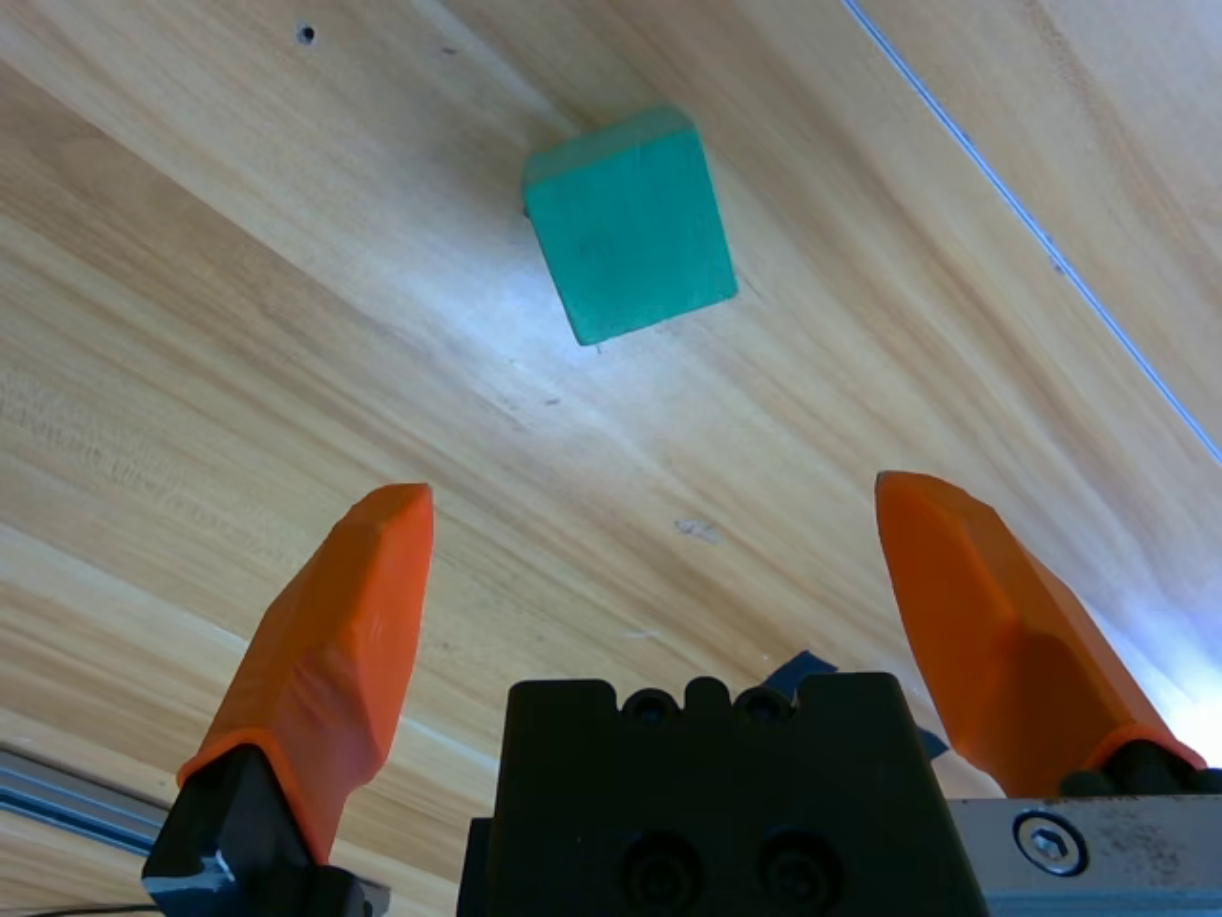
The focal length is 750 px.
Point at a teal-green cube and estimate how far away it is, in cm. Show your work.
Location: (629, 226)
Edge pixels: (543, 254), (715, 195)
Size in the image = sqrt((715 - 543)^2 + (254 - 195)^2) = 182 px
Actual size: about 4.0 cm
Depth = focal length * actual size / size in the image = 750 * 4.0 / 182 = 16.5 cm
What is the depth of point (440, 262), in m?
0.210
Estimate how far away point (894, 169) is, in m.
0.203
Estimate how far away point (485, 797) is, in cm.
34.1
